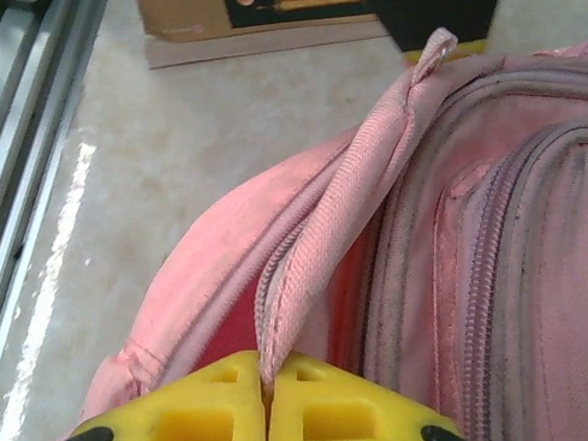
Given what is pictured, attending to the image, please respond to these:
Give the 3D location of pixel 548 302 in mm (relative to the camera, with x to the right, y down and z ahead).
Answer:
(80, 26, 156)

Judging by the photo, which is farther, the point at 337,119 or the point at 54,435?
the point at 337,119

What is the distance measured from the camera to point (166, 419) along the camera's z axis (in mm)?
70

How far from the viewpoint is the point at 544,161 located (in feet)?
0.548

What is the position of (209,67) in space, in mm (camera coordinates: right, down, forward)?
(-63, -114, 344)

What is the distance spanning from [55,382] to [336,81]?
27.7 cm

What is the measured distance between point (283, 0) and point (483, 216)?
0.850 feet

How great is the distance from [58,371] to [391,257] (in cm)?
22.3

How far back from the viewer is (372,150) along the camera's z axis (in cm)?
11.3

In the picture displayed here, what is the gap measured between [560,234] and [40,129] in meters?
0.312

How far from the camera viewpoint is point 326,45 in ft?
1.198

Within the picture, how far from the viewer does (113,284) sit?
29.0 cm

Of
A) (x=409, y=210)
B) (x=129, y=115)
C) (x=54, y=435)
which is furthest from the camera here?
(x=129, y=115)

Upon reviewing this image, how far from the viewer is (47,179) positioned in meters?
0.303

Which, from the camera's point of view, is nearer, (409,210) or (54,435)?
(409,210)

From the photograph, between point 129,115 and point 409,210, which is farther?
point 129,115

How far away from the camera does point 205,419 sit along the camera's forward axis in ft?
0.237

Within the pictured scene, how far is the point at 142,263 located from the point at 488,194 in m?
0.213

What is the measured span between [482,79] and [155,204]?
21.6 centimetres

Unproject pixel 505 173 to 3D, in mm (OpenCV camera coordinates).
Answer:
(72, -16, 165)

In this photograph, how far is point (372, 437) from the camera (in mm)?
70

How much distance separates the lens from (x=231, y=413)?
7.0 cm

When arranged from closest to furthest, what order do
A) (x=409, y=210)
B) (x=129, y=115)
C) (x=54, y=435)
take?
(x=409, y=210) → (x=54, y=435) → (x=129, y=115)
